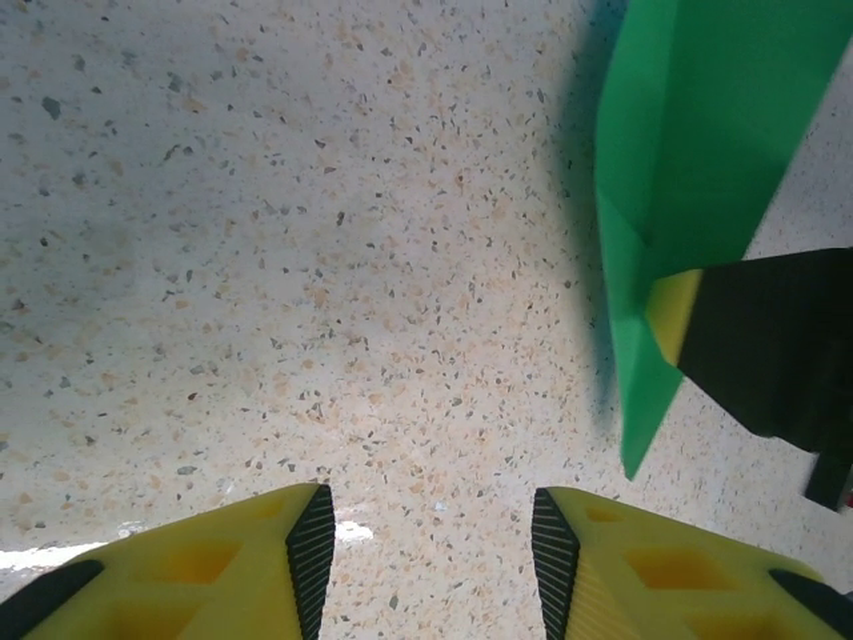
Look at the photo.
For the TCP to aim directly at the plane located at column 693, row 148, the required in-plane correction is 0.101 m to the right and 0.041 m up.
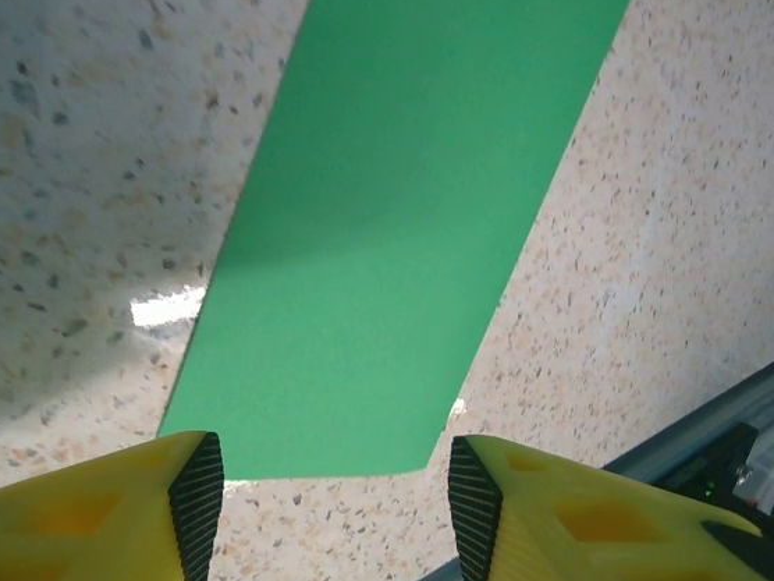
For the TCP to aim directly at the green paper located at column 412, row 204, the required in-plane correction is 0.019 m to the right and 0.023 m up.
